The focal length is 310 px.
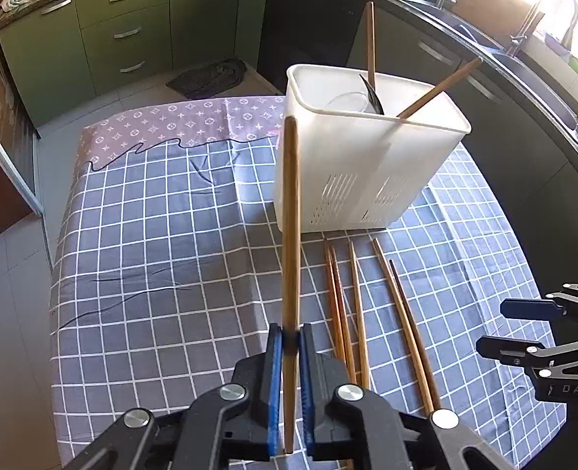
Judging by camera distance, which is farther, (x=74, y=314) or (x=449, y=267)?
(x=449, y=267)

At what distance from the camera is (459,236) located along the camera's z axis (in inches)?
13.86

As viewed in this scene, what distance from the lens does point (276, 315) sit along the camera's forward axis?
0.874 feet

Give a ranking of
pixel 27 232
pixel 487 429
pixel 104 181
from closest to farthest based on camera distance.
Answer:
pixel 487 429 < pixel 104 181 < pixel 27 232

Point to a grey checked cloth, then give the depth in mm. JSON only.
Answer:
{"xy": [172, 252], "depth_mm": 282}

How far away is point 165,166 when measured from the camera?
335mm

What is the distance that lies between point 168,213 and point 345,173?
18.7cm

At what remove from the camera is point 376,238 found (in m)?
0.322

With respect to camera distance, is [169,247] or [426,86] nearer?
[426,86]

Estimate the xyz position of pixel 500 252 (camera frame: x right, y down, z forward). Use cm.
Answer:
(29.6, 1.9, 35.2)

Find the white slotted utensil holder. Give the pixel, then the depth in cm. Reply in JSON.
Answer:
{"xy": [365, 168], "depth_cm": 22.9}

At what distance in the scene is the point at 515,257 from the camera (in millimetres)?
354

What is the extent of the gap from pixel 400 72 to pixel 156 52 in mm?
1285

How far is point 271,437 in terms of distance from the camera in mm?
65

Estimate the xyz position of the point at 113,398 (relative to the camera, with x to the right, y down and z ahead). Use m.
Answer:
(-0.153, 0.138, 0.202)

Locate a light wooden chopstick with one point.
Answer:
[290, 242]

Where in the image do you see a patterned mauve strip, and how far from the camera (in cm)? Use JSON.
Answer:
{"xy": [172, 126], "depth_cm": 37.4}

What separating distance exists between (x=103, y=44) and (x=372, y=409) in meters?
1.737

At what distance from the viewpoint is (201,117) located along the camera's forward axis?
0.388m

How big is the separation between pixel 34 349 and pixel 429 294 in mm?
1216

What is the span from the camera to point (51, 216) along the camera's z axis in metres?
1.031
